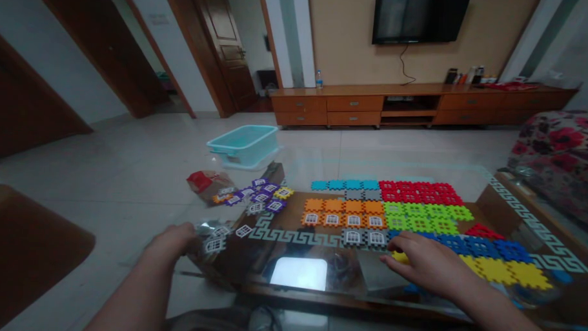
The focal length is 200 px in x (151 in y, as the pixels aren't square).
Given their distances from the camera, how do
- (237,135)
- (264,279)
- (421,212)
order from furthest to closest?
(237,135) → (264,279) → (421,212)

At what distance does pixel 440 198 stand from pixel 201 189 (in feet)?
3.892

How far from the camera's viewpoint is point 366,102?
5.590ft

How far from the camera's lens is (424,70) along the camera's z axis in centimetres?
164.5

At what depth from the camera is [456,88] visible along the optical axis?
5.620 ft

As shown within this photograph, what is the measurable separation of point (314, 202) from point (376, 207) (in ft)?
0.564

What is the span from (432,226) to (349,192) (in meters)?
0.235

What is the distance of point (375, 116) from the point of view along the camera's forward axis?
178.0cm

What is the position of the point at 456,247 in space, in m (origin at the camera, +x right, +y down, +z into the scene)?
(0.347, 0.233, 0.402)

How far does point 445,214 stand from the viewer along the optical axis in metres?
0.469

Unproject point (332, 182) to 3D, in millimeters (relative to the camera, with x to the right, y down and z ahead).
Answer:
(127, 74, 650)

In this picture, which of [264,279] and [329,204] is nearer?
[329,204]

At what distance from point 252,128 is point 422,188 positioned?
743 millimetres

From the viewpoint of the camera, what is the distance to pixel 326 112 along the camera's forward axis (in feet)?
5.971

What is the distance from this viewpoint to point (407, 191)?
56.6cm

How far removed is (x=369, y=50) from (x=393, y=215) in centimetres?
199.8

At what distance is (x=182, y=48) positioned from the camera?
205.9cm

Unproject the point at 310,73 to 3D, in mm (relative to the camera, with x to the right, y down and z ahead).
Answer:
(165, -1233, 1927)

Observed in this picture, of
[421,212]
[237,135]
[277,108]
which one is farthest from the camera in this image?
[277,108]

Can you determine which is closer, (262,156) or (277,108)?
(262,156)

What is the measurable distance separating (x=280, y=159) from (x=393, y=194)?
2256mm

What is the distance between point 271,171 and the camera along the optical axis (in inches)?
35.94

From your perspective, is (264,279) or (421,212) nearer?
(421,212)
